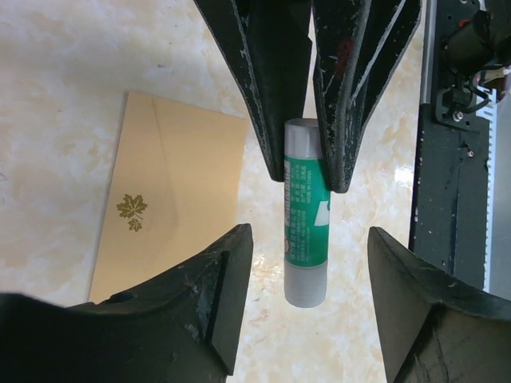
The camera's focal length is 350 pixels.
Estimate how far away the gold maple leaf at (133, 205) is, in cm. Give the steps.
Physical size ~ 2.4 cm
Edges: (116, 205), (146, 206)
Apparent size = sqrt((146 - 116)**2 + (206 - 205)**2) = 30 px
Depth = focal length * physical size / apparent size = 350 * 2.4 / 30 = 28.0 cm
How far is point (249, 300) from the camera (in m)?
0.335
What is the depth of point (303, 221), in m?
0.138
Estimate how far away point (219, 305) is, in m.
0.096
